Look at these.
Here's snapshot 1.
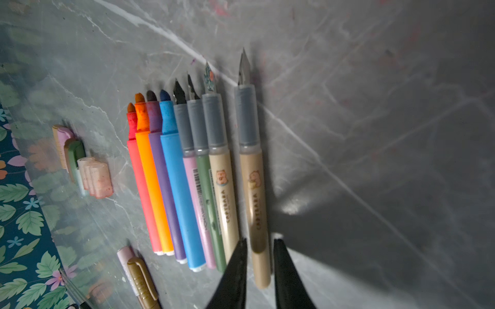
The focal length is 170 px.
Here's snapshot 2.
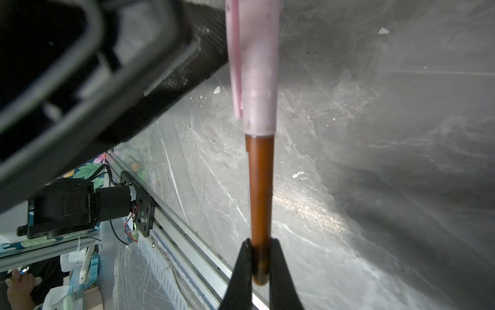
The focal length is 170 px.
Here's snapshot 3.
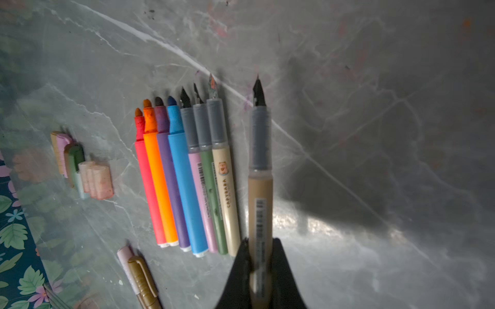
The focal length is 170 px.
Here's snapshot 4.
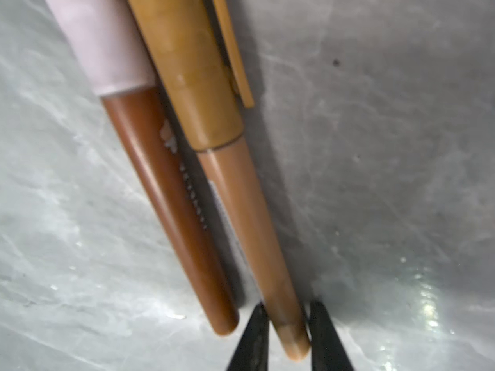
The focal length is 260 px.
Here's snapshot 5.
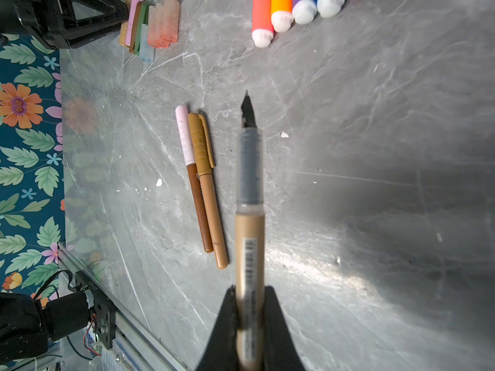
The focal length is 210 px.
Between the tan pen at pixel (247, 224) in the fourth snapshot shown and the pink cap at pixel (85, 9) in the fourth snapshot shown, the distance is 2.1 inches.
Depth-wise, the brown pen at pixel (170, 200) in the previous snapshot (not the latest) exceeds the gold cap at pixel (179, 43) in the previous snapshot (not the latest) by 0.8 inches.
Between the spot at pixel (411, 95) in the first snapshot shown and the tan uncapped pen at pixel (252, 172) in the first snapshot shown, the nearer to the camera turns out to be the spot at pixel (411, 95) in the first snapshot shown.
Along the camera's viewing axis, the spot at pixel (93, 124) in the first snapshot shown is 7.7 inches out.
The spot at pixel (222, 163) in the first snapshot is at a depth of 3.9 inches.
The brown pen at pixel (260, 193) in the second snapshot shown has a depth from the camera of 2.9 inches.
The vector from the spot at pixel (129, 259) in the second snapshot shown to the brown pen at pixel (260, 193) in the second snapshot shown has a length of 20.1 inches.
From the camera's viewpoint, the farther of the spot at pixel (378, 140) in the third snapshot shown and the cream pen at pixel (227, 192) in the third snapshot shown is the cream pen at pixel (227, 192) in the third snapshot shown.
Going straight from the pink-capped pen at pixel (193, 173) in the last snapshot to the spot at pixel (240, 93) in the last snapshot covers 3.3 inches.
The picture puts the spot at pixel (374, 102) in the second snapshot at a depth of 4.7 inches.
